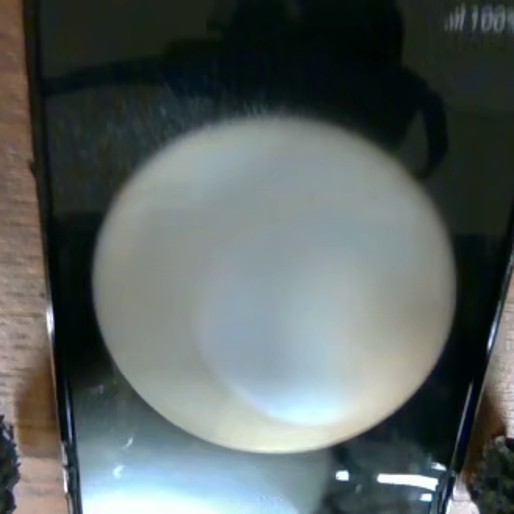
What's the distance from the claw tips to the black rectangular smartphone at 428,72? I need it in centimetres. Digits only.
7.2
